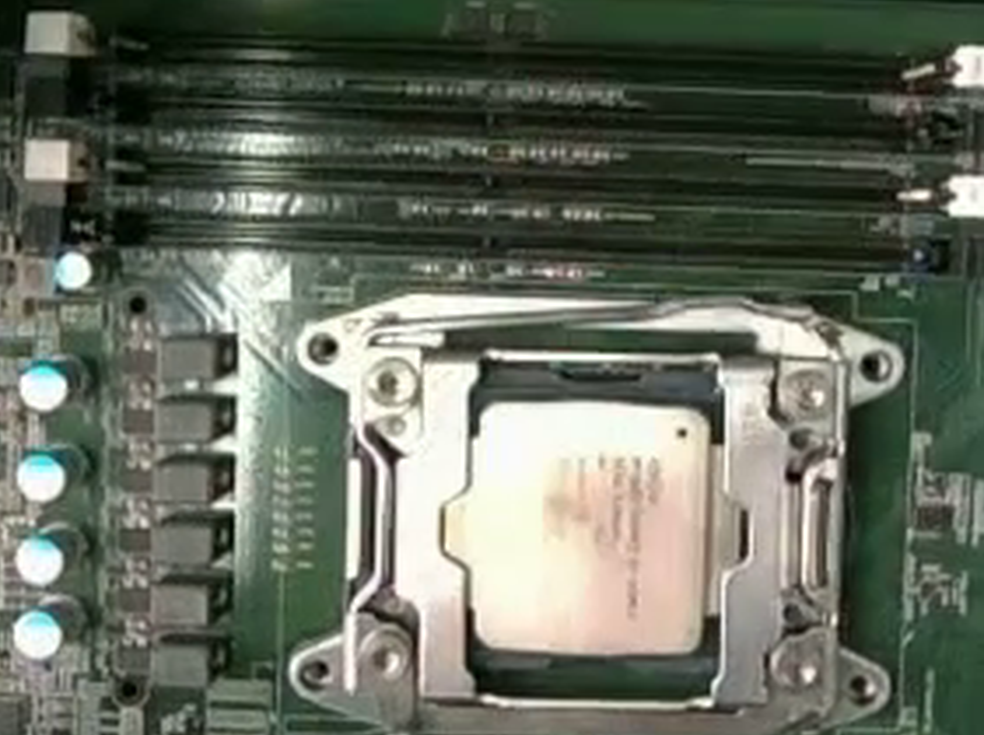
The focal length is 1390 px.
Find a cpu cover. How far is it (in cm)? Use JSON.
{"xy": [768, 463], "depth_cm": 23.1}
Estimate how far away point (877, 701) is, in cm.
23.8
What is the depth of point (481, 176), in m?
0.23
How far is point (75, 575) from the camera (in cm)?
23.6
